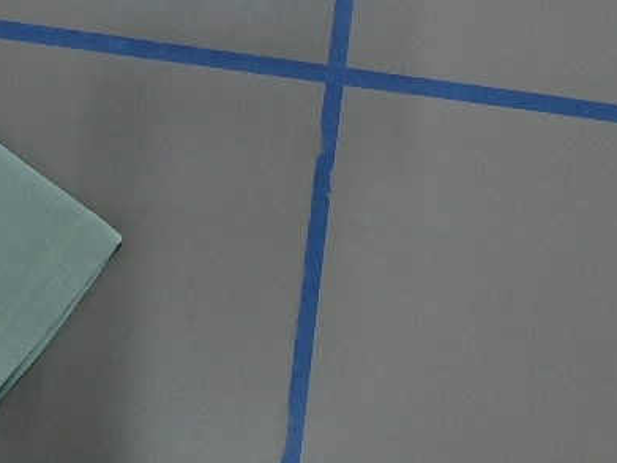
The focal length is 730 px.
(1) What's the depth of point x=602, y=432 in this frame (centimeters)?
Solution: 42.3
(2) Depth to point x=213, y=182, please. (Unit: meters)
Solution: 0.392
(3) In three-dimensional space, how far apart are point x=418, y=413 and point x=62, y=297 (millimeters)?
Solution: 200
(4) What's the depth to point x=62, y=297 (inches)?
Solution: 14.9
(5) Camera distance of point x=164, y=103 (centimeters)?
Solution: 38.8
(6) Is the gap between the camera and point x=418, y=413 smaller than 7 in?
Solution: no
